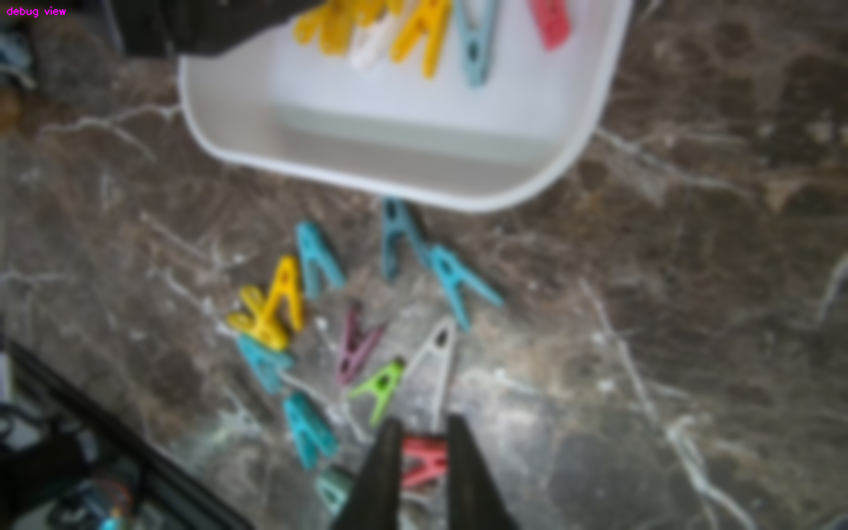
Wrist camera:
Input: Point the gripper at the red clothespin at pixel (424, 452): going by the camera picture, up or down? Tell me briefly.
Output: Down, in the image.
